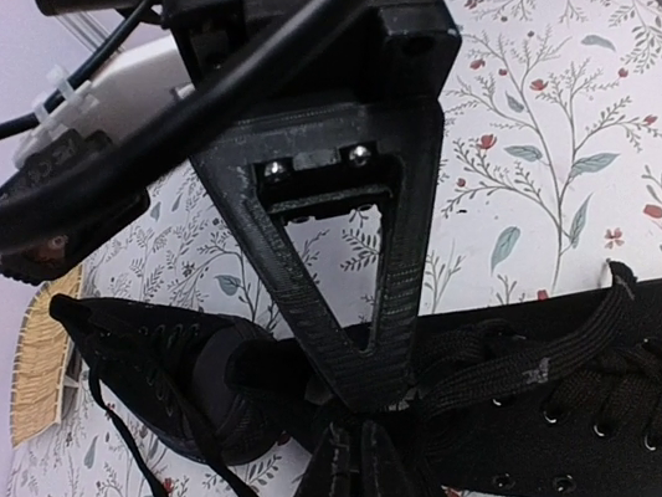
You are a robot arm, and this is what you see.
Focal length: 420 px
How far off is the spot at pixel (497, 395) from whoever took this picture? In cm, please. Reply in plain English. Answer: From the lens, the spot at pixel (497, 395) is about 10.5 cm away.
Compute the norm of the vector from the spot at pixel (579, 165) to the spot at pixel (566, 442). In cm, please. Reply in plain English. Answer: A straight line from the spot at pixel (579, 165) to the spot at pixel (566, 442) would be 15.0 cm long.
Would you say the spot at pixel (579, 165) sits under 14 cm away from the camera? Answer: Nope
